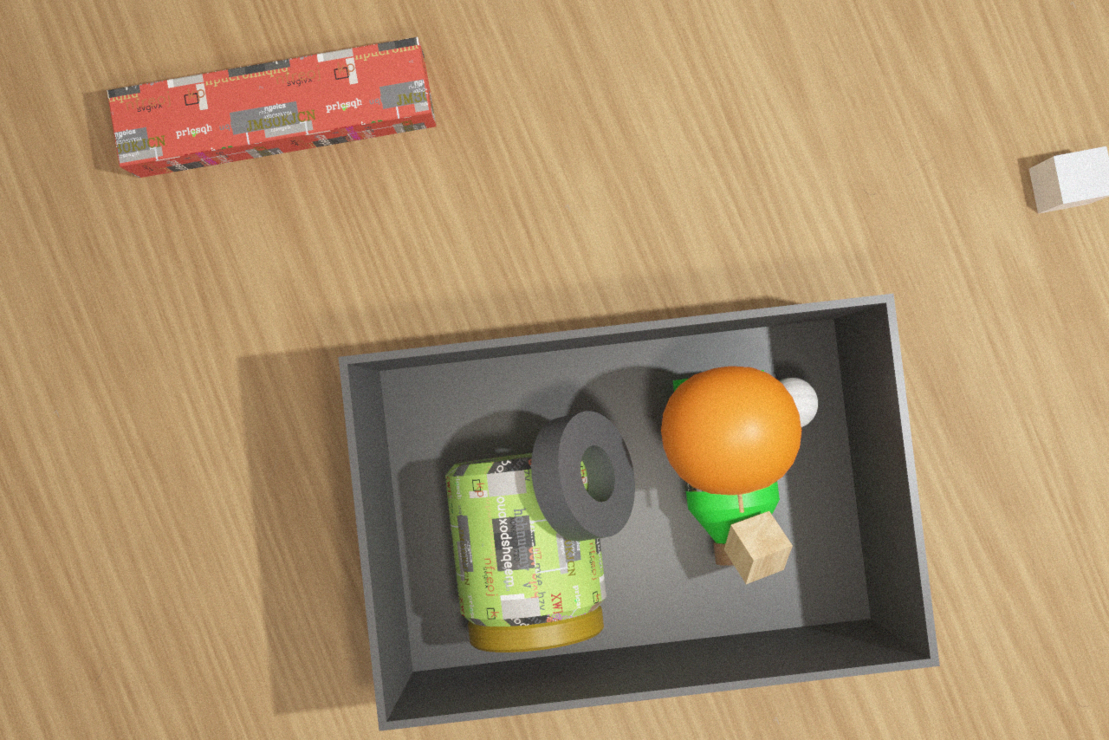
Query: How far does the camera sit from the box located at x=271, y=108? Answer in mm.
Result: 712 millimetres, roughly.
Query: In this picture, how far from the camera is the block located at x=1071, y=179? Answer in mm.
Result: The block located at x=1071, y=179 sits about 711 millimetres away.
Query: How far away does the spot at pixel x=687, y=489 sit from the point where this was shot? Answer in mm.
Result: It's about 705 millimetres away.
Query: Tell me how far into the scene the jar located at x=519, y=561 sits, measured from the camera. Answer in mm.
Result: Roughly 650 millimetres from the viewpoint.
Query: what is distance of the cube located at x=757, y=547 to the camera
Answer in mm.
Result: I'd say 662 millimetres.
